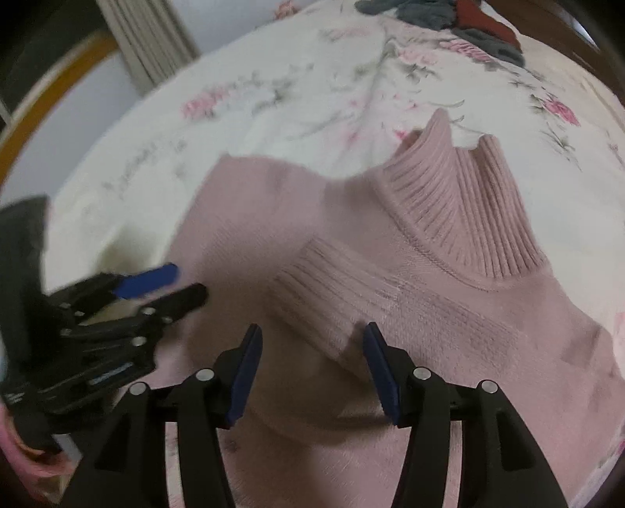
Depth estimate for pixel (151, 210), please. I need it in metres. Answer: 0.223
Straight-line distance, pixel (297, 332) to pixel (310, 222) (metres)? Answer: 0.084
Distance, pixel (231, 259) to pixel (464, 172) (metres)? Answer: 0.221
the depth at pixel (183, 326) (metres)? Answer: 0.159
